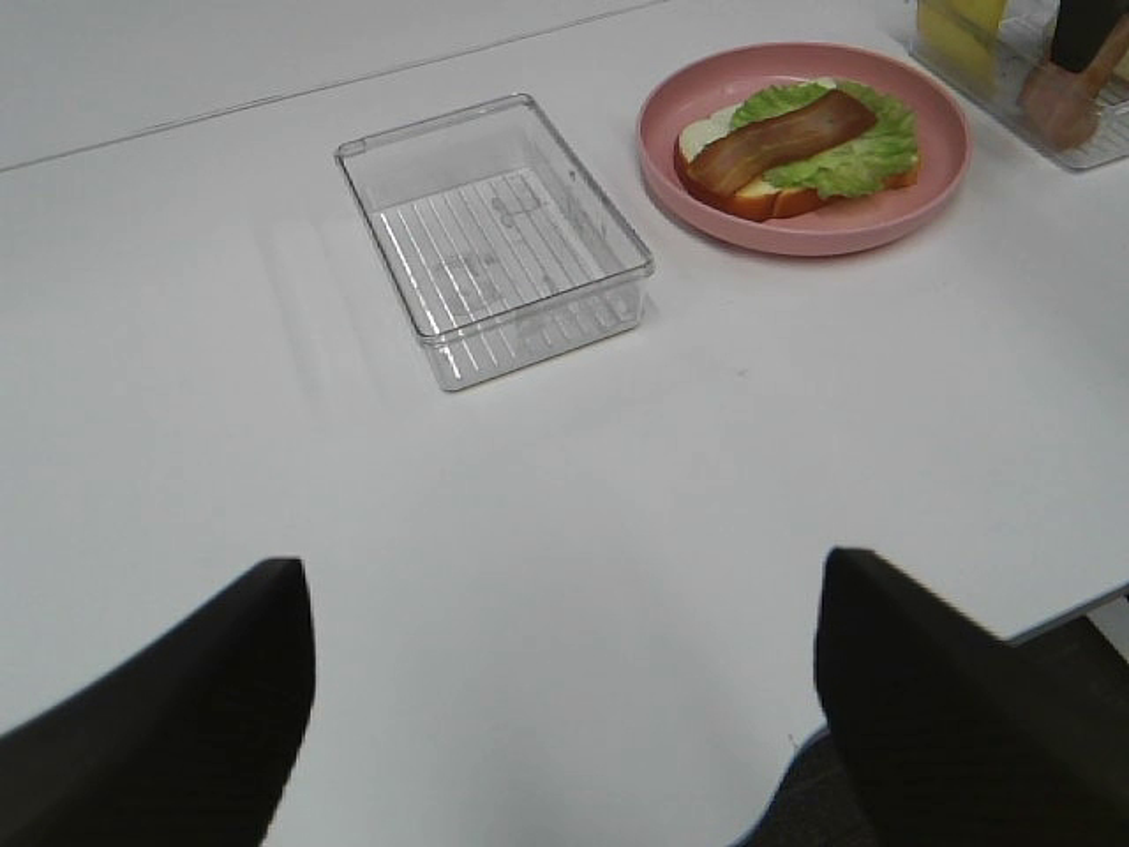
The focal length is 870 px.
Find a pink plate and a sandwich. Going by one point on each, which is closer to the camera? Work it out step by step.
Pink plate: pixel (718, 80), depth ≈ 62.8 cm
Sandwich: pixel (805, 145), depth ≈ 54.5 cm
Depths: 54.5 < 62.8
Answer: sandwich
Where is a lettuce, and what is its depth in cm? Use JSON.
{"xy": [856, 168], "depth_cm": 53.9}
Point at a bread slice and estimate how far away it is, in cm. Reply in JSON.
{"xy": [759, 202], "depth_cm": 53.4}
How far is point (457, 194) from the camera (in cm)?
58.5
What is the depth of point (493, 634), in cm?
37.9
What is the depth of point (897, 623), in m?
0.096
